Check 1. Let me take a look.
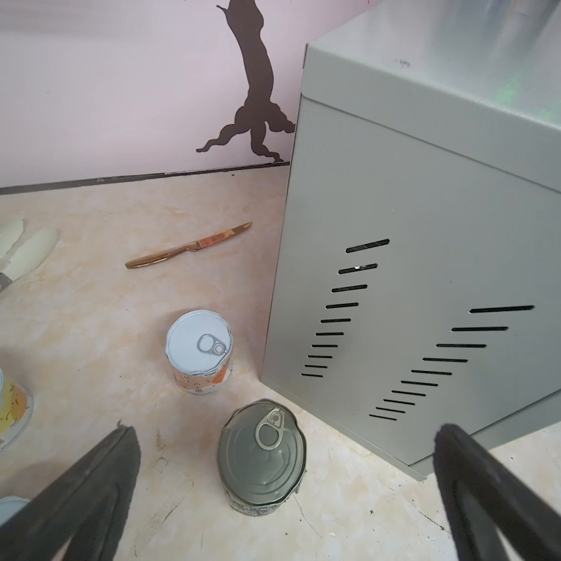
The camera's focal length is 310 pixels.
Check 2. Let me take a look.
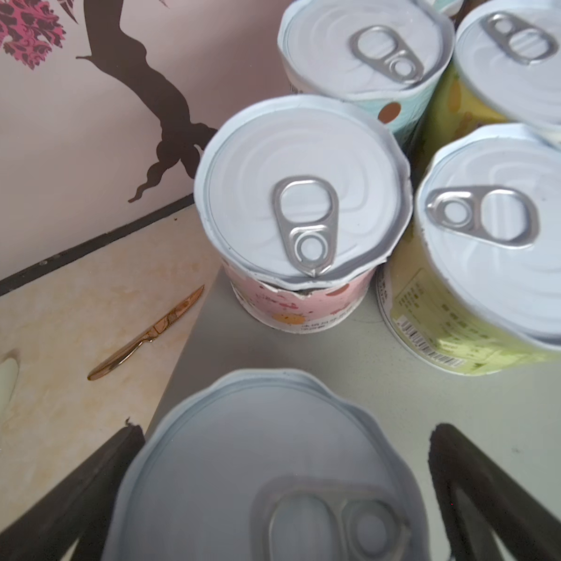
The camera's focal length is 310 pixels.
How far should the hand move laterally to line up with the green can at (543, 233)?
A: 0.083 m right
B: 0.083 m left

A: 0.083 m right

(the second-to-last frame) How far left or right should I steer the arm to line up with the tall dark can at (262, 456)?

0.015 m left.

